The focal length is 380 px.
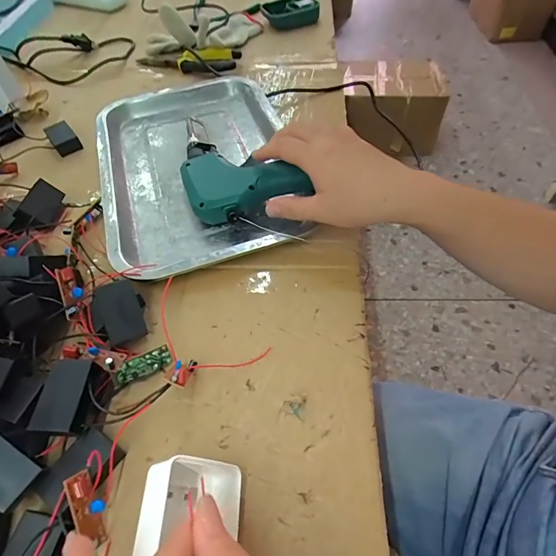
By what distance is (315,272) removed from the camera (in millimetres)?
347

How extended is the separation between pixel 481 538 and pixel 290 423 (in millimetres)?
228

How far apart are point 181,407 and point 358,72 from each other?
1665 mm

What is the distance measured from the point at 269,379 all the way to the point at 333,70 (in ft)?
1.527

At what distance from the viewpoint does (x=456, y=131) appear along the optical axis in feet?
5.893

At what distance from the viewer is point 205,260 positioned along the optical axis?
1.104 feet

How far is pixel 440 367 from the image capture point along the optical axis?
43.89 inches

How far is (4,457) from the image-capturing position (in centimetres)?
23.5

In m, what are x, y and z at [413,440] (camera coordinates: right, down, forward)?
(0.143, 0.172, 0.405)

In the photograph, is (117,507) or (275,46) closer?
(117,507)

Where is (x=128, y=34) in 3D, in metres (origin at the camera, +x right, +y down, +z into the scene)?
(-0.263, -0.430, 0.674)

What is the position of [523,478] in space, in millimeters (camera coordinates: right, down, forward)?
(235, 192, 366)

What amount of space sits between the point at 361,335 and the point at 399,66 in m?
1.720

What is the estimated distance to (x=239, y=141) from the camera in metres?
0.462

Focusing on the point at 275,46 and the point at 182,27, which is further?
the point at 275,46

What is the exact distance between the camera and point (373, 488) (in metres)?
0.246

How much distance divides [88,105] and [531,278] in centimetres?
57.9

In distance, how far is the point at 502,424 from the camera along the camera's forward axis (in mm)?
409

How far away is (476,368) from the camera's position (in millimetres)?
1113

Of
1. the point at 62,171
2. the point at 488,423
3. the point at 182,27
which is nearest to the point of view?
the point at 488,423

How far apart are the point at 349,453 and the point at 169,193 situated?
310 mm

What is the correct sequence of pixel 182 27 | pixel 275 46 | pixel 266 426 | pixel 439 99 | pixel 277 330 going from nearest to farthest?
pixel 266 426 → pixel 277 330 → pixel 182 27 → pixel 275 46 → pixel 439 99

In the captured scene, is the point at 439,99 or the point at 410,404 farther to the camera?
the point at 439,99
